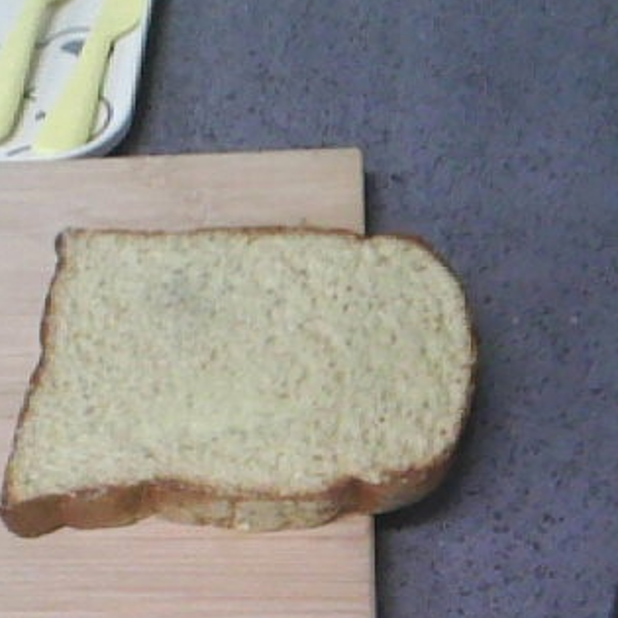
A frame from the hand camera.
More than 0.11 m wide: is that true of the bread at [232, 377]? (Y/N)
Y.
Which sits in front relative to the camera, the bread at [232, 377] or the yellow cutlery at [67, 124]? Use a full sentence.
Out of the bread at [232, 377] and the yellow cutlery at [67, 124], closest to the camera is the bread.
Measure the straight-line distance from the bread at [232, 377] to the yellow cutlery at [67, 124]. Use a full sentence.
The real-world distance between the bread at [232, 377] and the yellow cutlery at [67, 124] is approximately 18.0 cm.
